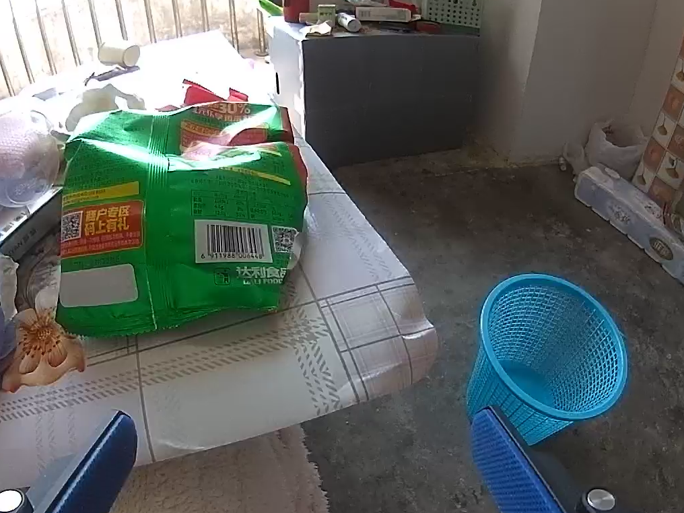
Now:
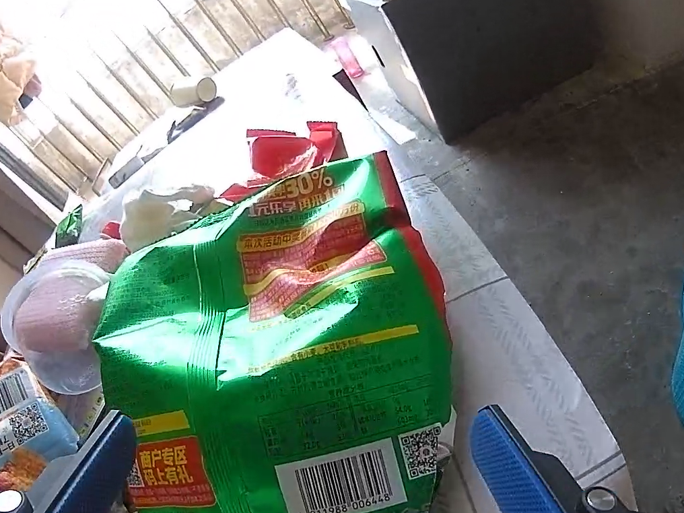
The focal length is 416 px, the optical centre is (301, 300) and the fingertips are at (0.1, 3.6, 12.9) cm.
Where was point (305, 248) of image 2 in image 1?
[224, 138]
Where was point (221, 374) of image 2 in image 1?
[170, 167]
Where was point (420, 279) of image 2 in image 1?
[294, 166]
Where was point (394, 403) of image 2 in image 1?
[271, 208]
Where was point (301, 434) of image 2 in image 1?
[215, 205]
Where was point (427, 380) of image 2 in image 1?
[291, 206]
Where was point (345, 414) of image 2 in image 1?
[243, 204]
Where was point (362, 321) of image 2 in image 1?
[260, 167]
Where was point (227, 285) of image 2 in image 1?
[170, 140]
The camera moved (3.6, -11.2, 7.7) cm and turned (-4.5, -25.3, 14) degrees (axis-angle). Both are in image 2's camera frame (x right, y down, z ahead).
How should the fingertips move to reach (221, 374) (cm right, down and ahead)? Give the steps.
In image 1: (170, 167)
Lens distortion: small
Without the rotation = (170, 167) rotated by (4.5, 25.3, -14) degrees = (324, 151)
Parallax in y = 151 - 374 = -223 px
Pixels from centre = 151 - 300 = -149 px
Depth = (focal length * move down - pixels from centre * move ahead) / parallax = (416 * (-11.2) - (-149) * 7.7) / (-223) = (-4659.2 - (-1147.3)) / (-223) = -3511.9 / (-223) = 15.7 cm
Right of the camera = (x - centre x) * depth / focal length = (221 - 301) * 15.7 / 416 = -3.0 cm
Down from the camera = (y - centre y) * depth / focal length = (374 - 300) * 15.7 / 416 = 2.8 cm
Offset = (right, down, depth) - fingertips = (-3.0, 2.8, 15.7) - (0.1, 3.6, 12.9) = (-3.1, -0.8, 2.8) cm
Between the fingers? no
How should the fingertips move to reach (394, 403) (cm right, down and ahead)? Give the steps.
In image 1: (271, 208)
Lens distortion: small
Without the rotation = (271, 208) rotated by (4.5, 25.3, -14) degrees = (433, 154)
Parallax in y = 154 - 403 = -249 px
Pixels from centre = 154 - 300 = -146 px
Depth = (focal length * move down - pixels from centre * move ahead) / parallax = (416 * (-11.2) - (-146) * 7.7) / (-249) = (-4659.2 - (-1124.2)) / (-249) = -3535 / (-249) = 14.2 cm
Right of the camera ≈ 3.3 cm
Down from the camera ≈ 3.7 cm
Offset = (right, down, depth) - fingertips = (3.3, 3.7, 14.2) - (0.1, 3.6, 12.9) = (3.2, 0.1, 1.3) cm
Between the fingers? maybe
